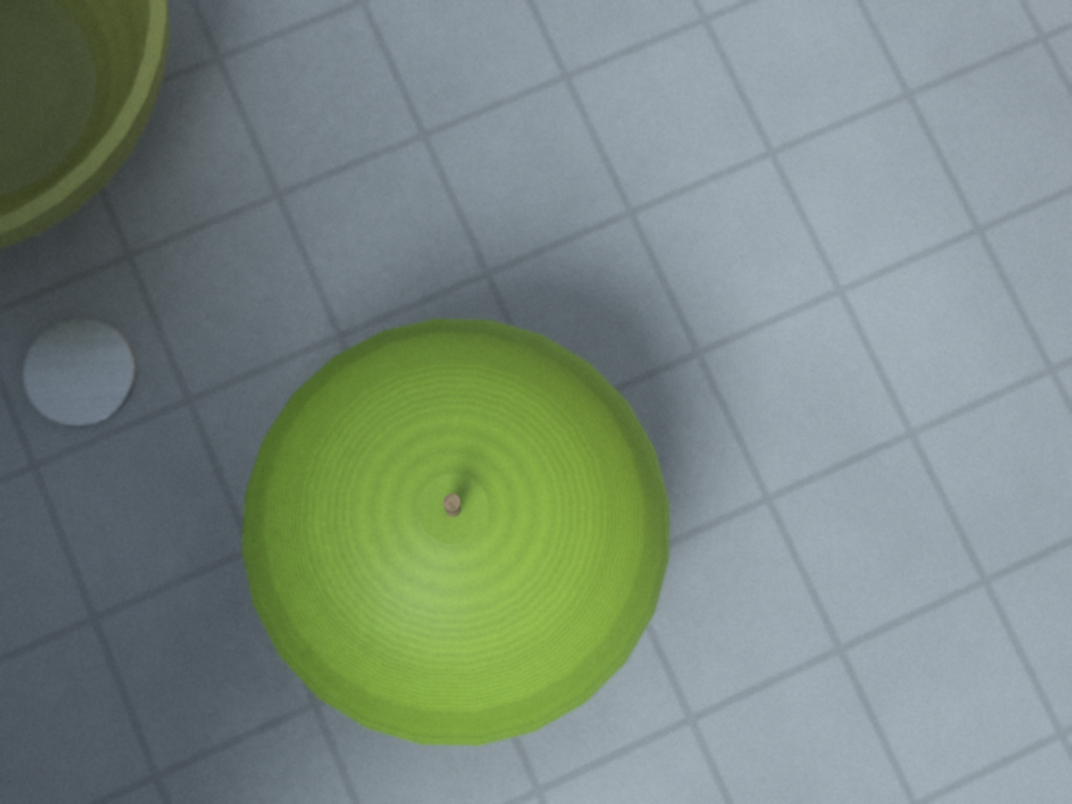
* **the coin at x=79, y=372 depth (from camera) (centimeters):** 28.1
* **estimated depth of point x=576, y=587 (centimeters):** 21.6
* **distance from camera to point x=662, y=604 (centimeters):** 27.9
* **depth reading for point x=290, y=766 (centimeters):** 27.1
* **point x=522, y=409 distance to camera (centimeters):** 21.9
* **depth of point x=1019, y=486 (centimeters):** 28.6
